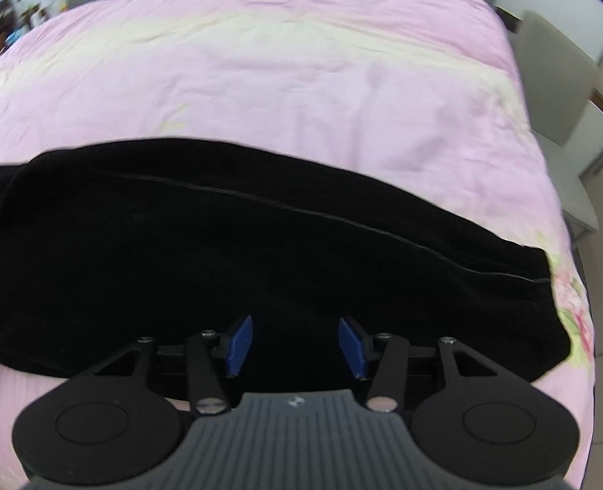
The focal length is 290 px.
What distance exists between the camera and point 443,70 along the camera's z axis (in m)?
0.407

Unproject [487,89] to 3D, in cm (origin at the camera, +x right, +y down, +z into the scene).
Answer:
(34.0, -28.6, 39.3)

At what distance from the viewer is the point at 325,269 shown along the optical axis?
0.229 metres

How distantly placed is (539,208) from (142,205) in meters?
0.468

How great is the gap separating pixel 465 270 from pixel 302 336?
15.3 cm

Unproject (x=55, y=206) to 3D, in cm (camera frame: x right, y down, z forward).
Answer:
(-26.9, -4.4, 23.1)

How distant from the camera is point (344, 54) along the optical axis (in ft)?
1.353

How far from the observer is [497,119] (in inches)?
15.03

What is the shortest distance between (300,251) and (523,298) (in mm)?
213

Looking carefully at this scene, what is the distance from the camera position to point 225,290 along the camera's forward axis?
0.709 feet

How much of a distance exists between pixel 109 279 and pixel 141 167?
4.75 inches

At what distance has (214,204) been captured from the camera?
9.57 inches

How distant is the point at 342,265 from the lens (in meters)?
0.230

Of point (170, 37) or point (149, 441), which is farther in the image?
point (170, 37)

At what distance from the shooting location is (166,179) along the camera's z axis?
0.255 metres

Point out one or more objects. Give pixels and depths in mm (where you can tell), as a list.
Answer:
- grey chair (554, 88)
- bedspread (301, 88): 355 mm
- pants (223, 244): 232 mm

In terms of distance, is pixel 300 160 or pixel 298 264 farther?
pixel 300 160

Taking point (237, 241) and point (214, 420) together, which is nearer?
point (214, 420)
